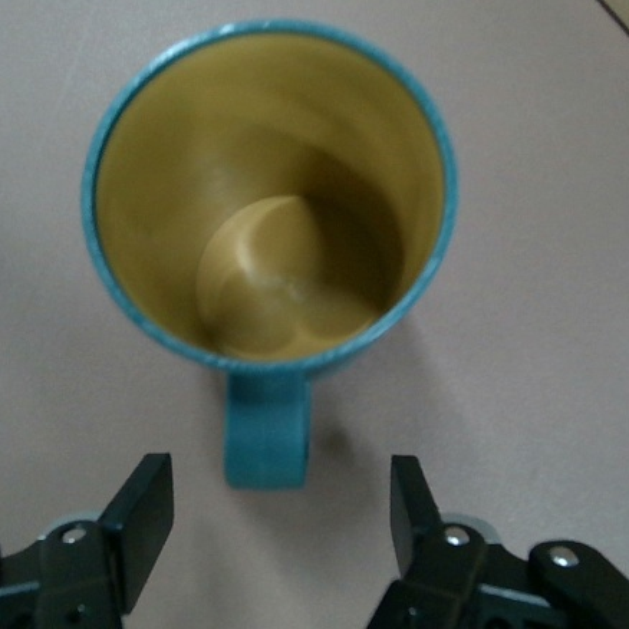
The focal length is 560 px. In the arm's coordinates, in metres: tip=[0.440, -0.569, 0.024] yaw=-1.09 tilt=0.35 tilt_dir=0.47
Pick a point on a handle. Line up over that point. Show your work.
Handle: at (267, 427)
Going straight down, the gripper lands at: (286, 490)
Gap right in the picture: about 0.000 m
Gap up in the picture: about 0.020 m
Picture right, in the arm's axes = (cos(yaw), sin(yaw)) = (cos(-1.09), sin(-1.09)) = (0.462, -0.887)
Picture up, in the arm's axes = (-sin(yaw), cos(yaw)) = (0.887, 0.462)
Move = gap right * picture right + gap up * picture up = 0.000 * (0.462, -0.887) + 0.020 * (0.887, 0.462) = (0.018, 0.009) m
Target = tip + move = (0.440, -0.569) + (0.018, 0.009) = (0.458, -0.560) m
Length of the move = sqrt(0.018^2 + 0.009^2) = 0.02012 m
Lined up before moving (within 0.02 m)? 0.02012 >= 0.02, so no
